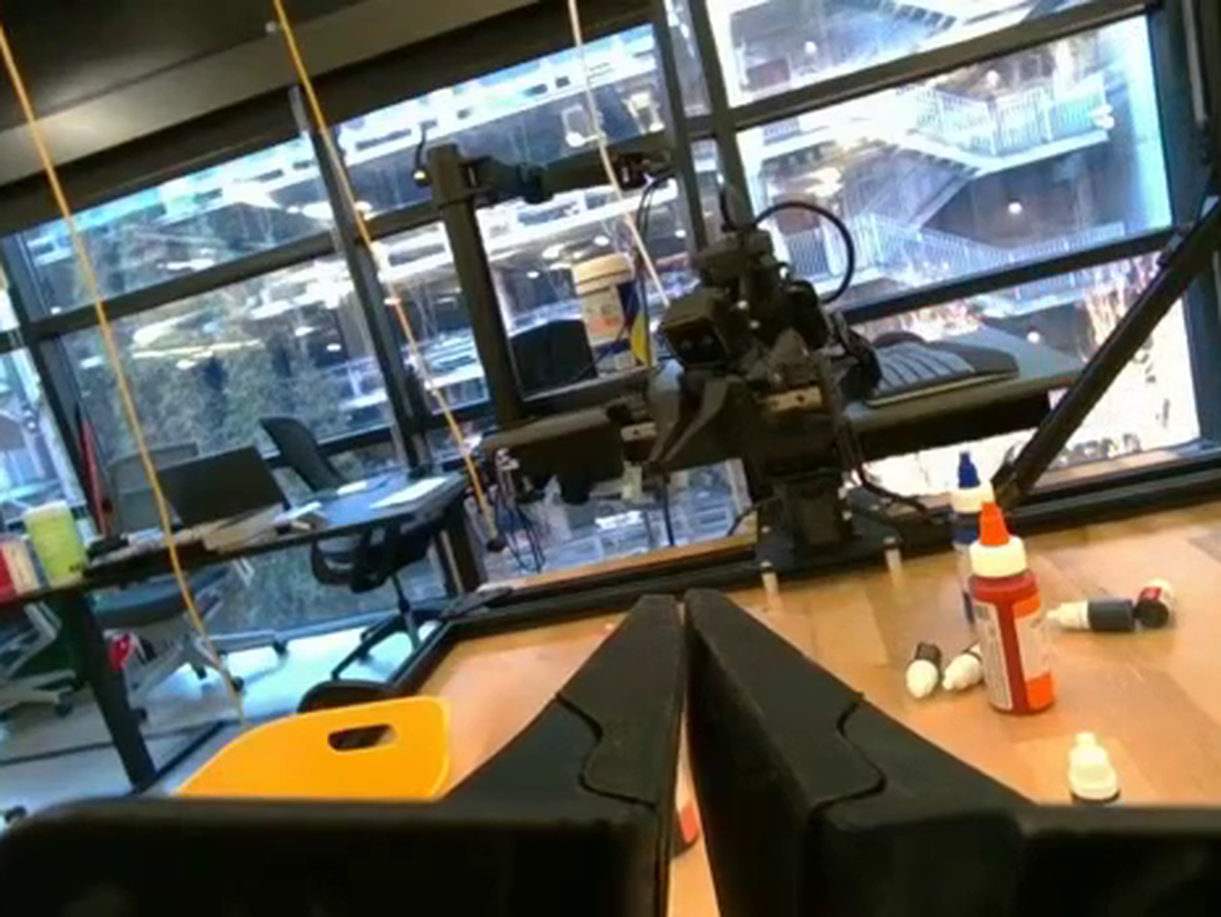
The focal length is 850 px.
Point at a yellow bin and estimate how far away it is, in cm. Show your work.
Location: (289, 761)
Edges: (226, 748), (446, 748)
Size in pixels = 446 - 226 = 220 px
Actual size ≈ 12.8 cm
Distance = focal length * actual size / size in pixels = 850 * 12.8 / 220 = 49.5 cm
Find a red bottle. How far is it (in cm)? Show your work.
Location: (1004, 585)
Edges: (989, 503), (1024, 713)
Size in pixels = sqrt((1024 - 989)^2 + (713 - 503)^2) = 213 px
Actual size ≈ 11.7 cm
Distance = focal length * actual size / size in pixels = 850 * 11.7 / 213 = 46.7 cm
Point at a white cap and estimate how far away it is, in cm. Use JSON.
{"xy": [1091, 774], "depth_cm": 39.0}
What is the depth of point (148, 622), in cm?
352.0
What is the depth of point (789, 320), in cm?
68.0
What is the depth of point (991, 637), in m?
0.465
